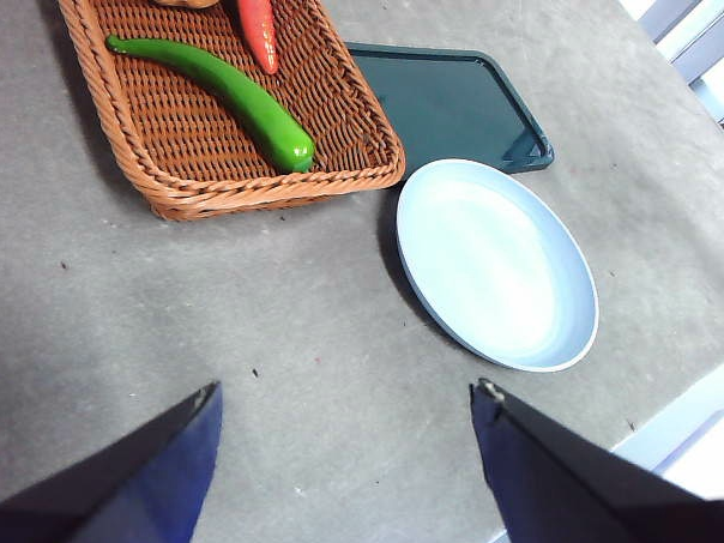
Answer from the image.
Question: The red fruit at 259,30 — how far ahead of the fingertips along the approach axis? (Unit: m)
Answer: 0.366 meters ahead.

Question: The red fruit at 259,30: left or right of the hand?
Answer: Left, as far as I can tell.

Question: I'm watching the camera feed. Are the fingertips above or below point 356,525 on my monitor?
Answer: The fingertips appear above point 356,525 in the picture.

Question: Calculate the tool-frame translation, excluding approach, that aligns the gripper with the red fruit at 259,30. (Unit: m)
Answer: To line the gripper up with the red fruit at 259,30 in its own frame, it should move 0.071 meters left and 0.110 meters up.

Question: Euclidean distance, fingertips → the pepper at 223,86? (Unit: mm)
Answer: About 319 millimeters from the pepper at 223,86.

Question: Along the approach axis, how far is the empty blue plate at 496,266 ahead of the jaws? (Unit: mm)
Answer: Something like 339 millimeters.

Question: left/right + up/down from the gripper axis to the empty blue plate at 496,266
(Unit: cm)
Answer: It's 12.5 centimeters right and 7.5 centimeters down in the gripper's frame.

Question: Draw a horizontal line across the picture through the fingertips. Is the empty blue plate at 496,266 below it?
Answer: No.

